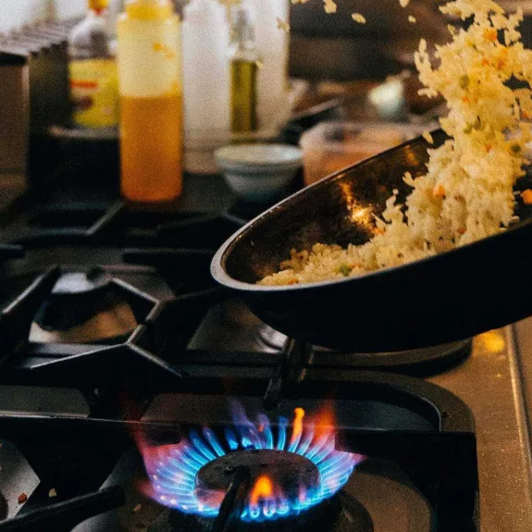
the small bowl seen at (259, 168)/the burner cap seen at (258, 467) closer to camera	the burner cap
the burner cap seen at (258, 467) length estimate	0.10 m
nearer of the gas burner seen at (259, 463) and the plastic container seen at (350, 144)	the gas burner
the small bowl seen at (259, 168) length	0.10 m
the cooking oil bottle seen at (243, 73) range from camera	2.02 m
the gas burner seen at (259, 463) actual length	0.18 m
